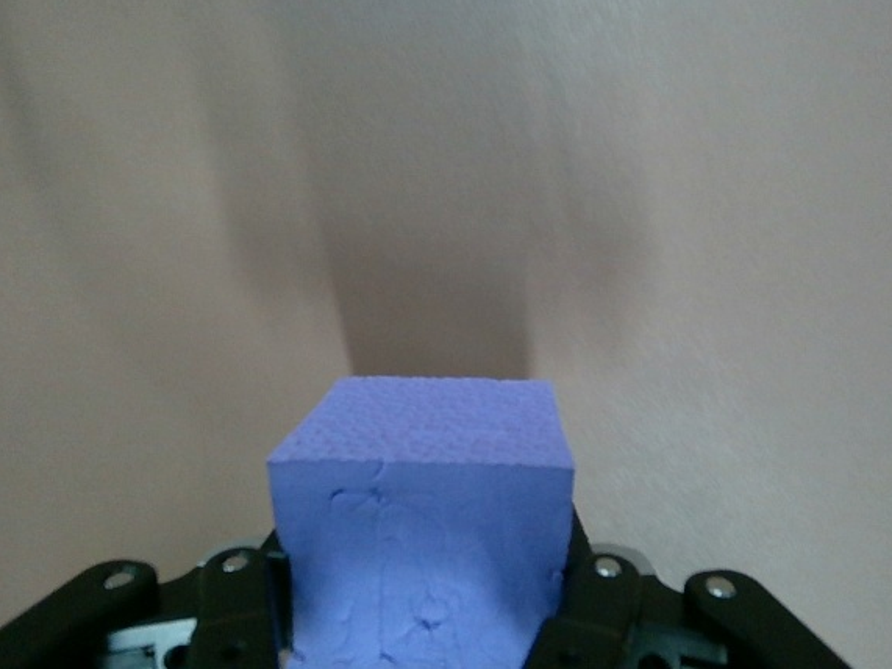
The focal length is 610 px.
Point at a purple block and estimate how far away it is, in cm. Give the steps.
Pixel: (421, 490)
Opposite edges: (277, 522), (570, 522)
Span in the image = 570 - 277 = 293 px
True span ~ 5.6 cm
Distance = focal length * true span / span in the image = 610 * 5.6 / 293 = 11.7 cm
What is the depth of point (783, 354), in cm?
19.8
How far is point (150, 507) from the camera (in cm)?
24.2
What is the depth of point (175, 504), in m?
0.240
